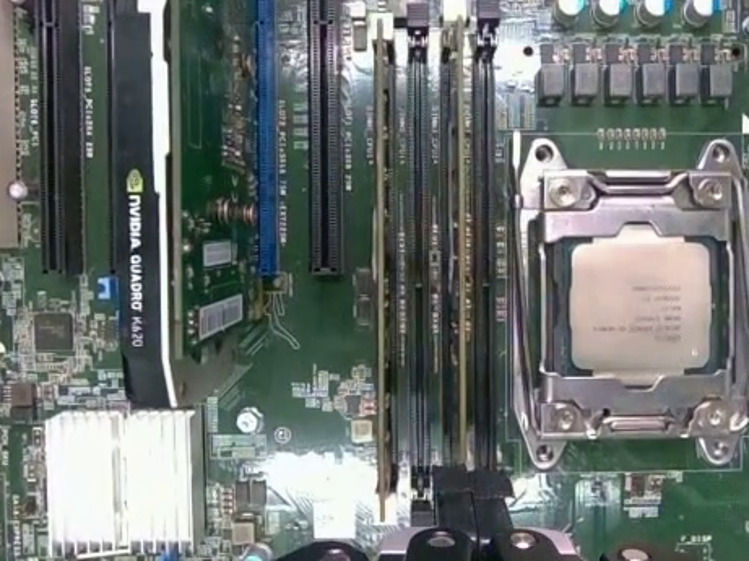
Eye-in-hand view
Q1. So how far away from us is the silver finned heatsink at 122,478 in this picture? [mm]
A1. Estimated at 192 mm.

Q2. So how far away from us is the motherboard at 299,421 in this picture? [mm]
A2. Estimated at 202 mm.

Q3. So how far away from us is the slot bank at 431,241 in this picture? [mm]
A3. Estimated at 200 mm.

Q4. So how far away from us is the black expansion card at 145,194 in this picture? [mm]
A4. Estimated at 131 mm.

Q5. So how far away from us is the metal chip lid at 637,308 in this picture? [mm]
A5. Estimated at 196 mm.

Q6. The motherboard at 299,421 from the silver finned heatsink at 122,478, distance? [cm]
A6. Approximately 5 cm.

